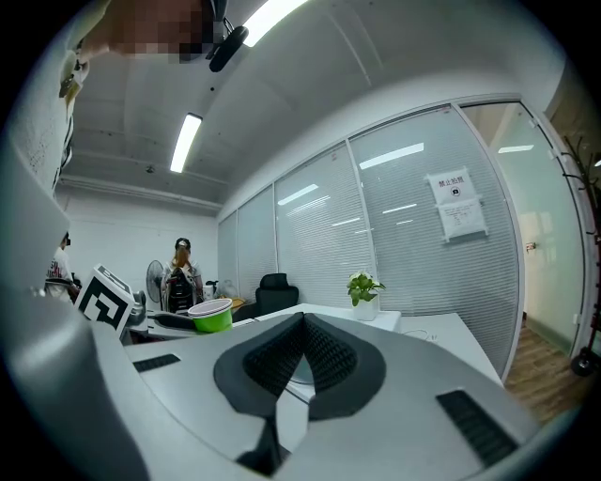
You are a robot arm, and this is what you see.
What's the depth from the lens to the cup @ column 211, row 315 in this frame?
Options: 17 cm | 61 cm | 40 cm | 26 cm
17 cm
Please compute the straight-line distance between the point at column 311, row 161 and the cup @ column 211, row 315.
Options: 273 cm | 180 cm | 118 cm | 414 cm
180 cm
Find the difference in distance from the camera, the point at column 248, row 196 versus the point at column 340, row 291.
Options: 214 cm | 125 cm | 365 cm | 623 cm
125 cm
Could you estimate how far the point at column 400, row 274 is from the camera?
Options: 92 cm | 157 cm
92 cm
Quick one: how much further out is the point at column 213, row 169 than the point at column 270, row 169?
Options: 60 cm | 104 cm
104 cm
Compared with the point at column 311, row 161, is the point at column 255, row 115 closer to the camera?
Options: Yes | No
No
